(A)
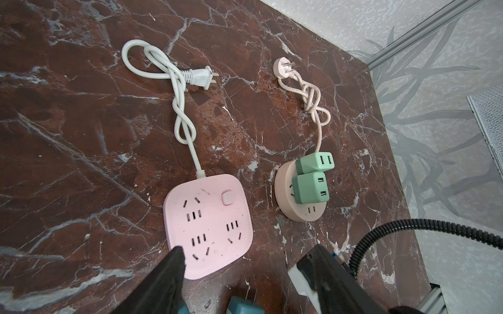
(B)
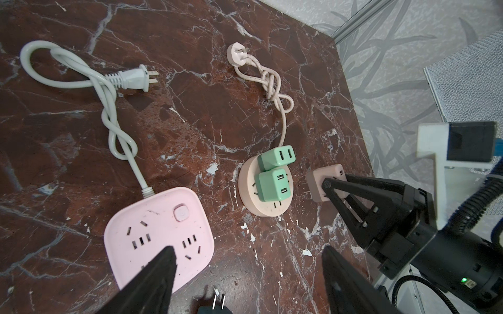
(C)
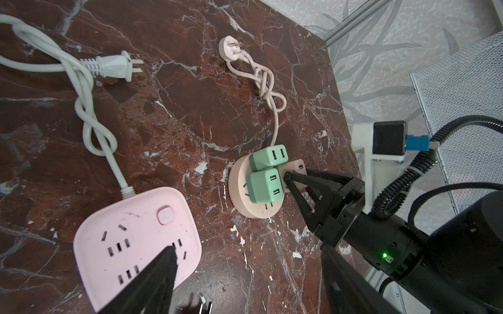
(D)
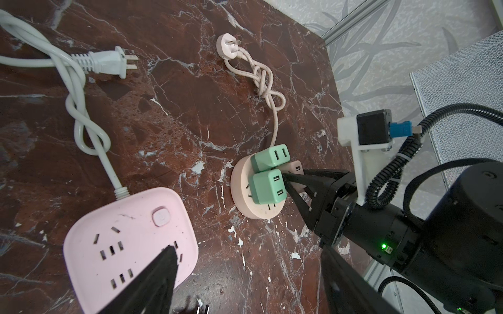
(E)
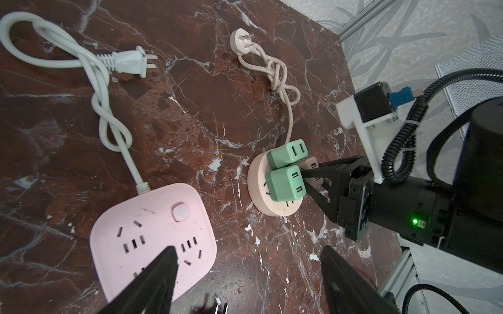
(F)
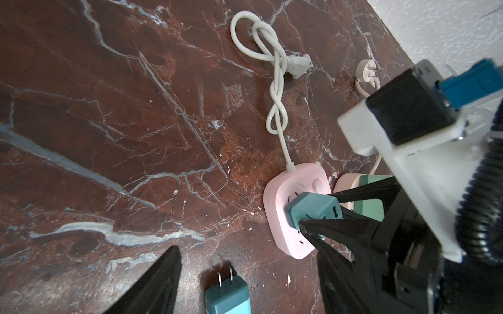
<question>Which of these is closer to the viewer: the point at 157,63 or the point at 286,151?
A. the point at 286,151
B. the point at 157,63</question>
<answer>B. the point at 157,63</answer>
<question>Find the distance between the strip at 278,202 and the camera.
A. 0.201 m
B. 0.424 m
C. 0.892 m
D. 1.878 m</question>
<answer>A. 0.201 m</answer>
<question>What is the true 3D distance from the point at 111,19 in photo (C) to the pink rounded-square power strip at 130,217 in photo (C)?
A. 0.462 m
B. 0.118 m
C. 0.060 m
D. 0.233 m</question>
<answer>D. 0.233 m</answer>
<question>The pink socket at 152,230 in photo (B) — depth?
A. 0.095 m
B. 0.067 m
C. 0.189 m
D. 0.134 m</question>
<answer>C. 0.189 m</answer>
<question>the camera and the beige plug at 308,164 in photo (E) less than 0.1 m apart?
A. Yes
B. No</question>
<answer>B. No</answer>
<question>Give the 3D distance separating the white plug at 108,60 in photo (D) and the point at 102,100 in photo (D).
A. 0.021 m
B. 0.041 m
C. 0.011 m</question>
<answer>B. 0.041 m</answer>
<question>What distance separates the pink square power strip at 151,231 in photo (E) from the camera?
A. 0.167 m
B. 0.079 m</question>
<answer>A. 0.167 m</answer>
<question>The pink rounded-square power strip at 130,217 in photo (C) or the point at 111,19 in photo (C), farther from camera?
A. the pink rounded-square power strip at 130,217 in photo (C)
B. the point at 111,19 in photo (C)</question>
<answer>B. the point at 111,19 in photo (C)</answer>
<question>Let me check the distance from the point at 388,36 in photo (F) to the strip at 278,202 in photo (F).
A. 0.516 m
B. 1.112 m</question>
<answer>A. 0.516 m</answer>
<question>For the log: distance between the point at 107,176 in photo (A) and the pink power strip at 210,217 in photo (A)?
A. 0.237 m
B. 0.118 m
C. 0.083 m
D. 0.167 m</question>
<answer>B. 0.118 m</answer>
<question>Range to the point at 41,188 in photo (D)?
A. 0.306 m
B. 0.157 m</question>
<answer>B. 0.157 m</answer>
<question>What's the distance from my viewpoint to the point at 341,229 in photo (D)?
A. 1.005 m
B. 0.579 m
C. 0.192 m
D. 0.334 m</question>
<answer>C. 0.192 m</answer>
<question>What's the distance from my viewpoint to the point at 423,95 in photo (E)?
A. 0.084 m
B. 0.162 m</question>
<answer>B. 0.162 m</answer>
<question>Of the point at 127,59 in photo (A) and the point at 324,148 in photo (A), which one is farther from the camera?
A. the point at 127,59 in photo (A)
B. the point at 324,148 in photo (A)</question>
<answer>B. the point at 324,148 in photo (A)</answer>
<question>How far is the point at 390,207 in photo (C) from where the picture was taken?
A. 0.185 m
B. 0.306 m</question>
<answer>A. 0.185 m</answer>
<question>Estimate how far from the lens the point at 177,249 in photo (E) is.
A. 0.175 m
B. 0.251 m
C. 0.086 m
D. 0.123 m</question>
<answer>A. 0.175 m</answer>
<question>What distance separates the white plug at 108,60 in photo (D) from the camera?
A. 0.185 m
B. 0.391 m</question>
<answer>A. 0.185 m</answer>
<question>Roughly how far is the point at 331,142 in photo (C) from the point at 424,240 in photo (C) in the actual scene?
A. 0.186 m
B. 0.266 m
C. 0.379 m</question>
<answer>C. 0.379 m</answer>
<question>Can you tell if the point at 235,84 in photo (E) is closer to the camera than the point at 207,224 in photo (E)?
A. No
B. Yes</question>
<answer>A. No</answer>
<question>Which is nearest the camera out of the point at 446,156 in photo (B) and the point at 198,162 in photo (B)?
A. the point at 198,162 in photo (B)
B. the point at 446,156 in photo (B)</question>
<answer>B. the point at 446,156 in photo (B)</answer>
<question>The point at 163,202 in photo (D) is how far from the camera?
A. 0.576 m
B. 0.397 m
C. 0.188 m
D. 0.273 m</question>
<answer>C. 0.188 m</answer>
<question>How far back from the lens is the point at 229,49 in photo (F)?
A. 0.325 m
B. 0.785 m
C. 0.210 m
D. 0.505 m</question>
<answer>C. 0.210 m</answer>
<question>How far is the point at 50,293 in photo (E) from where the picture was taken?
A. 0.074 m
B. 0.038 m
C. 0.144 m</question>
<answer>C. 0.144 m</answer>
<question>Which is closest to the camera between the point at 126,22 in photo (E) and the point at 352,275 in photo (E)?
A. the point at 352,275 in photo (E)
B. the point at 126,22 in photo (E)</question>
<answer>A. the point at 352,275 in photo (E)</answer>
